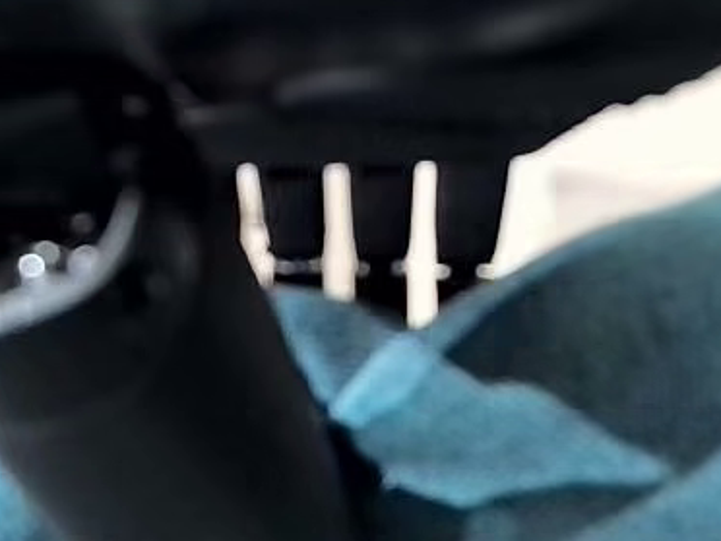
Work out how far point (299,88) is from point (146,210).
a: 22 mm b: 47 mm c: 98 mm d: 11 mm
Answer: a
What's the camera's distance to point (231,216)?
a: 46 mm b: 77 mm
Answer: b
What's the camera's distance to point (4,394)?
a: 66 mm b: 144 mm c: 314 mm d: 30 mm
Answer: a
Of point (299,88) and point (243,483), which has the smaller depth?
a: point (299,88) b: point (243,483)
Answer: a
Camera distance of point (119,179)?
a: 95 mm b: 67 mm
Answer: b
